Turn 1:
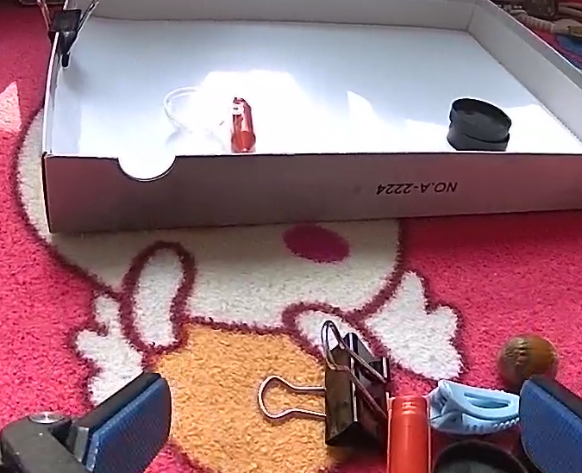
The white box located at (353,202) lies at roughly 258 millimetres from the camera.
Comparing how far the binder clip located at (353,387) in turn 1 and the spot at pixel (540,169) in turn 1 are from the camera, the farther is the spot at pixel (540,169) in turn 1.
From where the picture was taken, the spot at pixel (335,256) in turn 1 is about 249 millimetres away.
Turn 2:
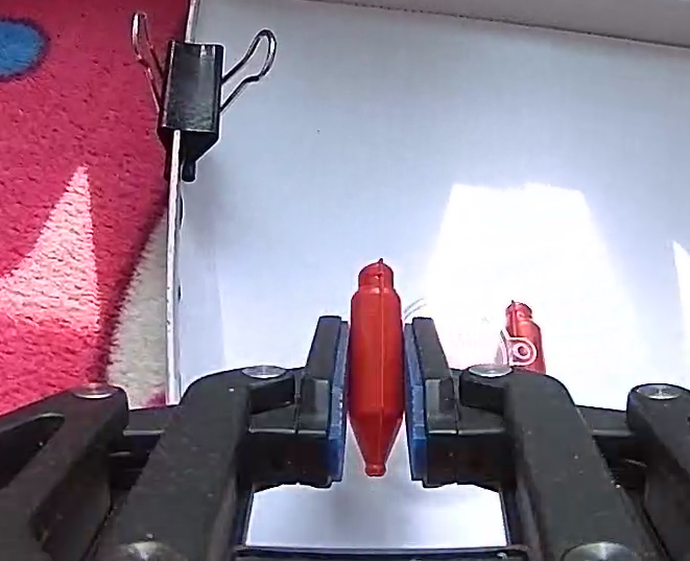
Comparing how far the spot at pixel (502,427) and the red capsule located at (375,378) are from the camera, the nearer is the spot at pixel (502,427).
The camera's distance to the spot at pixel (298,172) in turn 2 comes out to 225 millimetres.
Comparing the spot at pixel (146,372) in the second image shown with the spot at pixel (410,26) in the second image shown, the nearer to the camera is the spot at pixel (146,372) in the second image shown.
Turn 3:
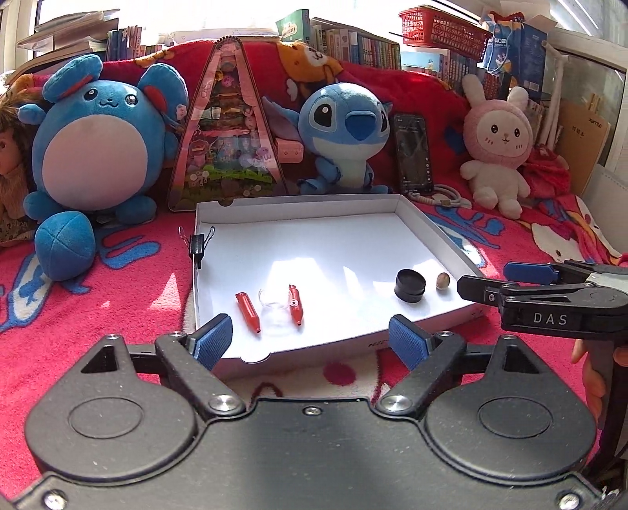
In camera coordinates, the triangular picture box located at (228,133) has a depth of 368 millimetres.
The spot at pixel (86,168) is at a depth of 263 millimetres.
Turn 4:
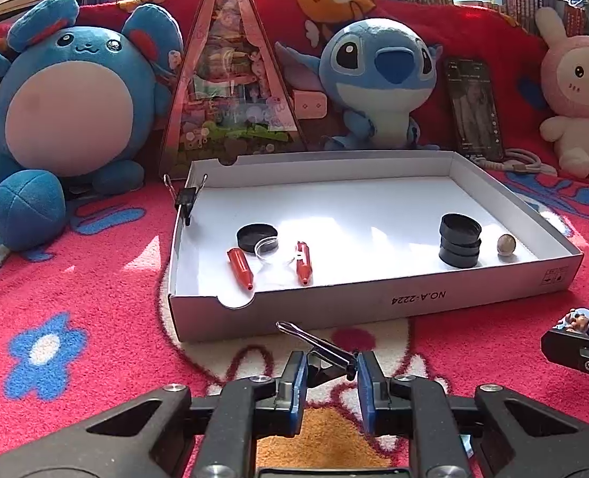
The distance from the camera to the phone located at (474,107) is 523 millimetres.
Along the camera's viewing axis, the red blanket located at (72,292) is 263 millimetres out.
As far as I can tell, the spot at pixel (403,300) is 231 millimetres from the camera.
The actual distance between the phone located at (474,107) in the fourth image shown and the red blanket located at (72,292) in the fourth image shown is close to 558 millimetres.
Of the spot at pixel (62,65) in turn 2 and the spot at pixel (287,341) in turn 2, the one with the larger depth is the spot at pixel (62,65) in turn 2.
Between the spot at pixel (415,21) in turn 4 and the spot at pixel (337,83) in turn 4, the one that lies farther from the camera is the spot at pixel (415,21) in turn 4.
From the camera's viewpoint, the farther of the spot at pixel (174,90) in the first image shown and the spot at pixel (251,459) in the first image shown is the spot at pixel (174,90) in the first image shown.
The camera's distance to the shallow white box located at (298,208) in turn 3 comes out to 393 millimetres.
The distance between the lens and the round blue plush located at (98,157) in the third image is 269 millimetres.
